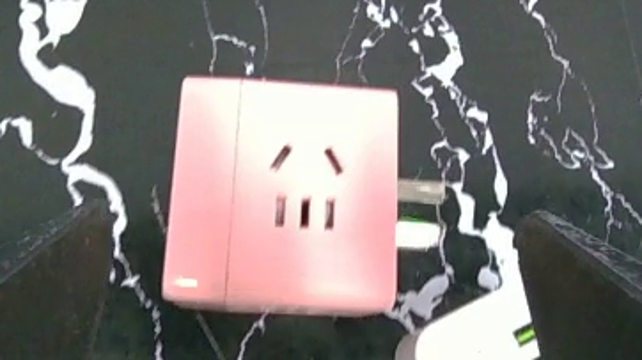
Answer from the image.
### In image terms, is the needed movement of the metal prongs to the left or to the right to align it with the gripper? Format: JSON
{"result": "left"}

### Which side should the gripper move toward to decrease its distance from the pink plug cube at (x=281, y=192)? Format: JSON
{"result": "left"}

